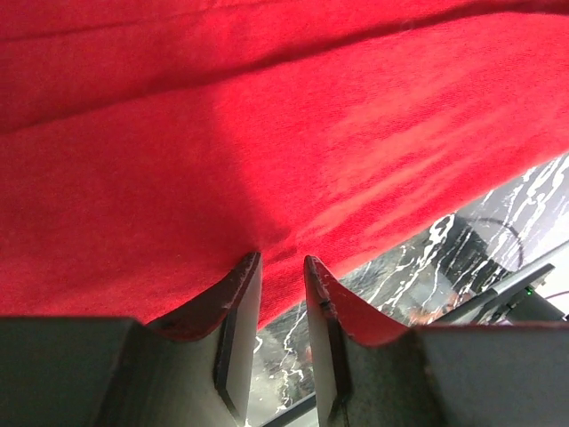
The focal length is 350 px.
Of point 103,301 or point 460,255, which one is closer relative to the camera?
point 103,301

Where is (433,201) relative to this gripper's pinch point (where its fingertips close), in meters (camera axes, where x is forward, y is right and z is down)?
(0.045, 0.085, -0.028)

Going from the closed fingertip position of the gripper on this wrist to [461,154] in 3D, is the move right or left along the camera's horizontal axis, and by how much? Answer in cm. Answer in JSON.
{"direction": "right", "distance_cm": 9.6}

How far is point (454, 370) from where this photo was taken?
3.1cm

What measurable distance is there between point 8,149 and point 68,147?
0.038 ft

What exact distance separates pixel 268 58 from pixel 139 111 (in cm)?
4.0

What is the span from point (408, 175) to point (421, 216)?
0.112 ft

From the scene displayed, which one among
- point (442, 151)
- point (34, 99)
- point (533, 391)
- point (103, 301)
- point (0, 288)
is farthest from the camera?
point (442, 151)

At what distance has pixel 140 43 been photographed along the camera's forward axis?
8.1cm

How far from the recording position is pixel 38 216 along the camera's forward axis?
0.296 feet

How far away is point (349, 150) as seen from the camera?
0.140 metres

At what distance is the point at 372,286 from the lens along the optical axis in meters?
0.241

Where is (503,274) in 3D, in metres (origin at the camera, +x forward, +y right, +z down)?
(0.447, 0.283, 0.075)

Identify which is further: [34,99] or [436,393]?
[34,99]

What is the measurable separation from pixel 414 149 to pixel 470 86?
0.120 ft

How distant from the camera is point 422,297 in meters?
0.319

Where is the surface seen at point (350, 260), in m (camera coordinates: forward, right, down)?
(0.182, 0.034, 0.023)

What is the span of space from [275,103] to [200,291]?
8.1cm

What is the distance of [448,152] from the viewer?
0.583 ft

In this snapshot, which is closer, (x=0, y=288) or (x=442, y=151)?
(x=0, y=288)

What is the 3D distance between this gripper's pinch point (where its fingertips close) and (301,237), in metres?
0.015

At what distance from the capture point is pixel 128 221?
107 millimetres

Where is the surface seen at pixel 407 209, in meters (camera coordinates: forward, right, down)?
(0.186, 0.065, -0.004)

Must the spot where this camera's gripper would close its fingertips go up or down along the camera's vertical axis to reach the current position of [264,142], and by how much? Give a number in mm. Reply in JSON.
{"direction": "up", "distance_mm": 44}

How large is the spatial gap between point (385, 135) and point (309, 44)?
5.6cm

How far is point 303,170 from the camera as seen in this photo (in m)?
0.132

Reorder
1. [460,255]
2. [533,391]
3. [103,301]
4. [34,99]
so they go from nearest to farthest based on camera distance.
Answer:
[533,391], [34,99], [103,301], [460,255]
